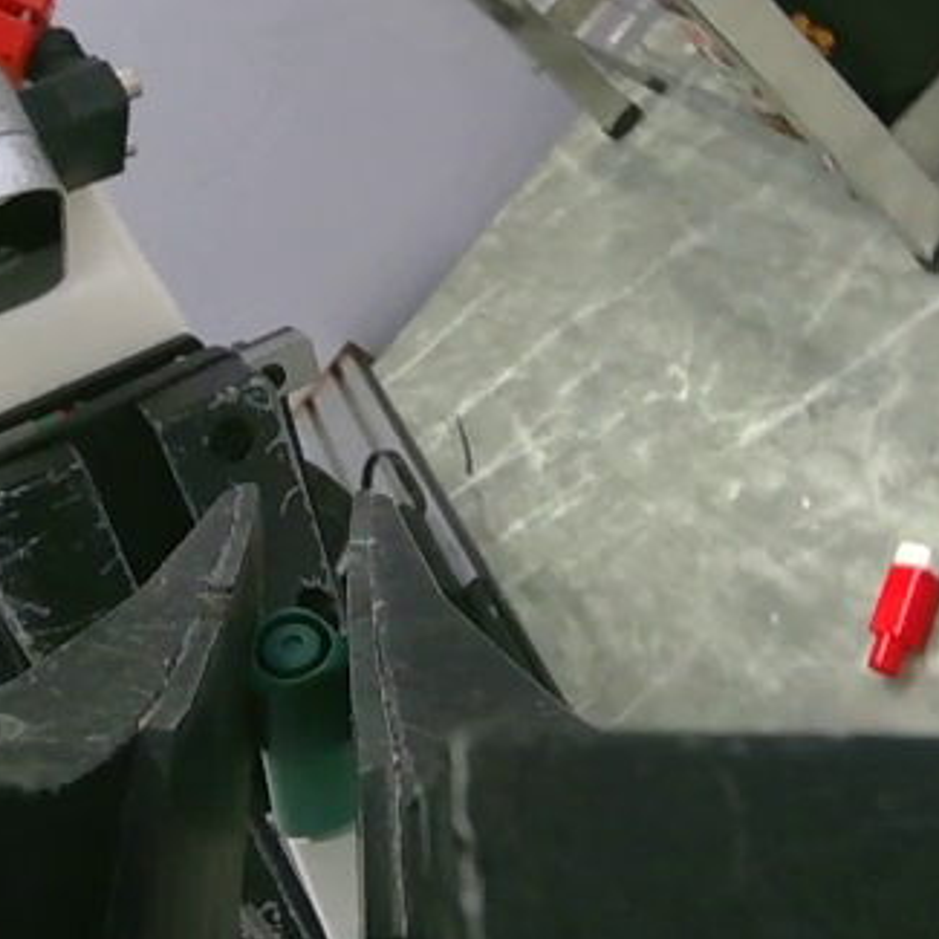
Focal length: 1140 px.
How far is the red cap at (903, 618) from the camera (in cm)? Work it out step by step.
True size: about 4.0 cm
Endpoints: (884, 675), (928, 550)
Size in pixels = sqrt((928 - 884)^2 + (675 - 550)^2) = 133 px
Distance = focal length * true size / size in pixels = 1140 * 4.0 / 133 = 34.3 cm
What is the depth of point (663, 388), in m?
0.501
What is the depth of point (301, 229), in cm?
72.9
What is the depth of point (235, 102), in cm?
68.6
